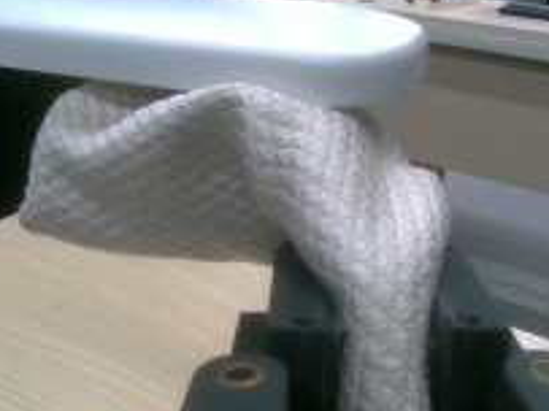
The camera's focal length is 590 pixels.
From the camera, how far is the point at <215, 217> (meters)?
0.098 meters.

Is the point at <355, 328> nearer than 0.03 meters to the camera or not?
No.

Say whether the point at <344, 287> is located less than 0.1 meters from the camera that shot this.
Yes.

Tell me how far into the scene the point at <520, 17> sits, measured from the camera. [meters]
1.625 meters.

Taking depth into account, what's the distance between the point at <215, 217> and the point at <488, 333> (meters)?
0.047 meters.

Looking at this photo, what's the depth of the point at <106, 390> (meters)?
0.454 meters.

At what distance from the camera does the point at <131, 223> appear (meters)?
0.105 meters.

